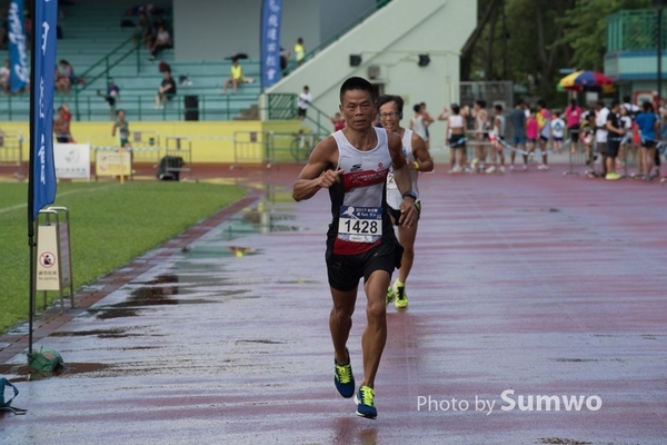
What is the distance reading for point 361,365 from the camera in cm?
1017

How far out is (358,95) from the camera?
8.69 m

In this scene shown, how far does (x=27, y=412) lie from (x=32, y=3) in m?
3.34

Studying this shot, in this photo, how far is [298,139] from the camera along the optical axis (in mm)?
45906

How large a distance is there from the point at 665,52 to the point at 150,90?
56.5ft

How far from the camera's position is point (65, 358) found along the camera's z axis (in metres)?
10.6

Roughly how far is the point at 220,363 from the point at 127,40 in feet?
147

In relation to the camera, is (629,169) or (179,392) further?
(629,169)

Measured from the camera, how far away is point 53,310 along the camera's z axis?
1320 centimetres

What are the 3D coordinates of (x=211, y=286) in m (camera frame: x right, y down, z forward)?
(-1.24, 0.65, 15.03)

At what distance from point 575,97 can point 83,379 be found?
52457 millimetres

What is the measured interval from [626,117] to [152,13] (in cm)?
2283

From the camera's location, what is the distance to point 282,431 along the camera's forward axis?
26.4 ft

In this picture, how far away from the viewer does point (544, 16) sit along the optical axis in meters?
77.1

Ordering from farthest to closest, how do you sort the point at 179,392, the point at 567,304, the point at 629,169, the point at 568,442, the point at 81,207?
the point at 629,169 → the point at 81,207 → the point at 567,304 → the point at 179,392 → the point at 568,442

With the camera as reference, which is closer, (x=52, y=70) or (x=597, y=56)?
(x=52, y=70)

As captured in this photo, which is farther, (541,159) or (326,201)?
(541,159)

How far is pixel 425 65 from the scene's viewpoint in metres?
51.1

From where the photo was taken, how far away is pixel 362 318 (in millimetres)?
12570

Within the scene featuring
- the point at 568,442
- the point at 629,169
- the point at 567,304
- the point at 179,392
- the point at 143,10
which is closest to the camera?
the point at 568,442

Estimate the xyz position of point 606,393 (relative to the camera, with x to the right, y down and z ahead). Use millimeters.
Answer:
(1652, 1033, 8930)

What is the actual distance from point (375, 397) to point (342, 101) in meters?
1.80

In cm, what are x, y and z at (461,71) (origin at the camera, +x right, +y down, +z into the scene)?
(560, -657, 6438)
